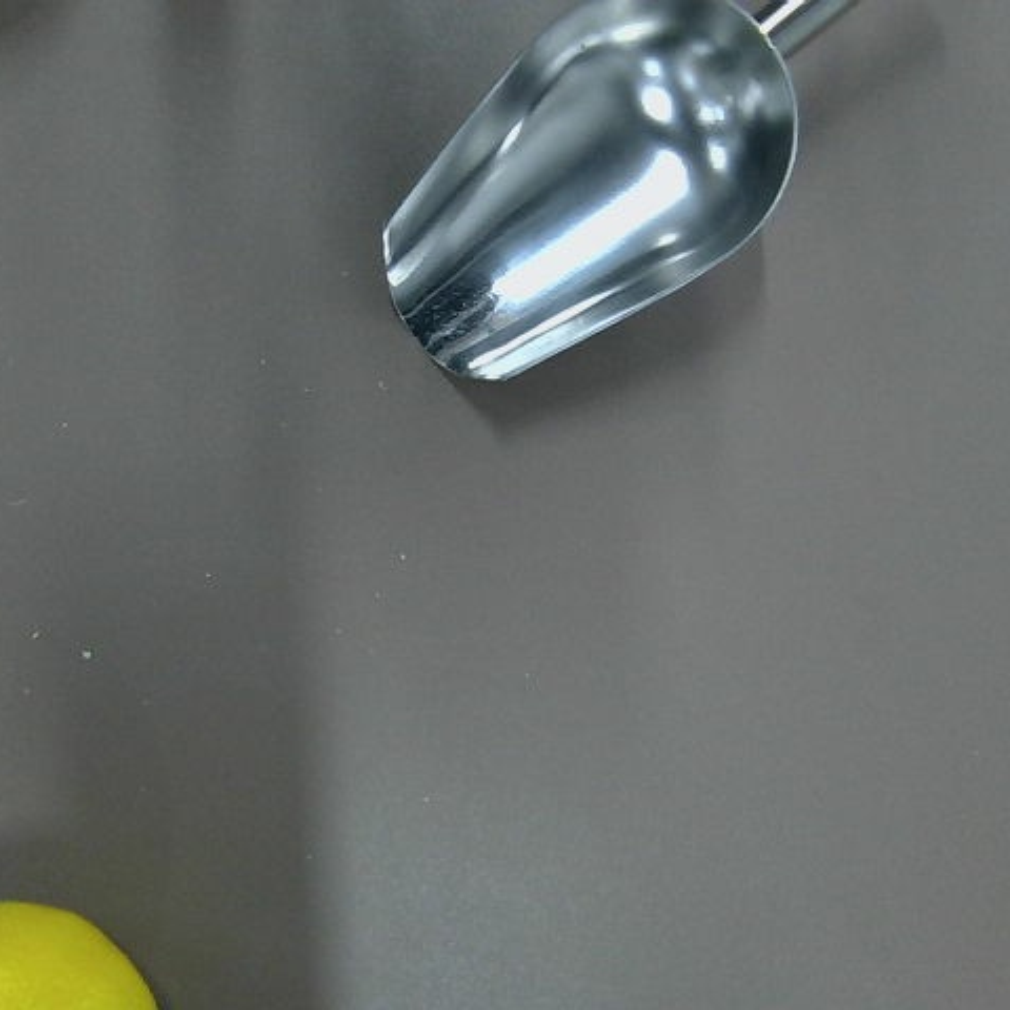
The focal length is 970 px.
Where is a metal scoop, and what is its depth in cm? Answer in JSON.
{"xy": [628, 156], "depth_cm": 33.4}
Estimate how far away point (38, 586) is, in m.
0.353
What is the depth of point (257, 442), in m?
0.355
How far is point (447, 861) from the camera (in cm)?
35.0
